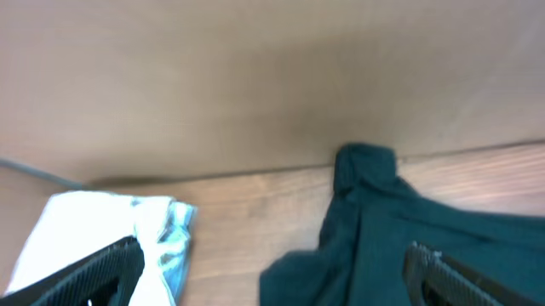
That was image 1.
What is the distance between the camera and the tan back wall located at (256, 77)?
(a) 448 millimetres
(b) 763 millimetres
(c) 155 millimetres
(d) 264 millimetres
d
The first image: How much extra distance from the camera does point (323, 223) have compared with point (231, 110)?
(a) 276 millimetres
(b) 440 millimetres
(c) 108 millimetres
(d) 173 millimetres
c
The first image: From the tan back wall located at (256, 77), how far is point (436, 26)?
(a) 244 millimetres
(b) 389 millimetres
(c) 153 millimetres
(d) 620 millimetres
c
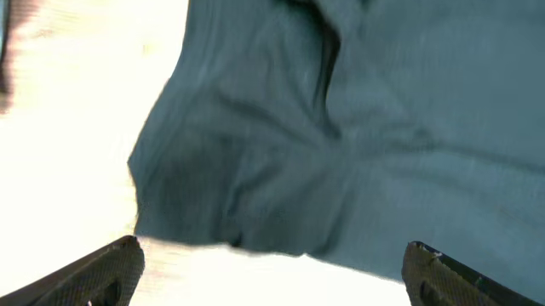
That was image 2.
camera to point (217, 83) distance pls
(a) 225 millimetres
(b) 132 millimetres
a
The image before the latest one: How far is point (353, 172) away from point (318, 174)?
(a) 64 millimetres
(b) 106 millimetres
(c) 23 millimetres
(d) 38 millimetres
a
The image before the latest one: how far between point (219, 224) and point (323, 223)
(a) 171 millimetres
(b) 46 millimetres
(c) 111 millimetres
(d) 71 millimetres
a
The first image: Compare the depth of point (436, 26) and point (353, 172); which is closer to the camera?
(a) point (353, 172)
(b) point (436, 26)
b
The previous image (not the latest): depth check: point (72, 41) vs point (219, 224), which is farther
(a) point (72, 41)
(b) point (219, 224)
b
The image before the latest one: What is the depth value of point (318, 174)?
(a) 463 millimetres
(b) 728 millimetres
a
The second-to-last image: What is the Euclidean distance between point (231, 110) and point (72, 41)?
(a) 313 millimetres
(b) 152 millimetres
b
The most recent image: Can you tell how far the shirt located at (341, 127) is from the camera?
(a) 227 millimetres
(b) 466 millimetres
a
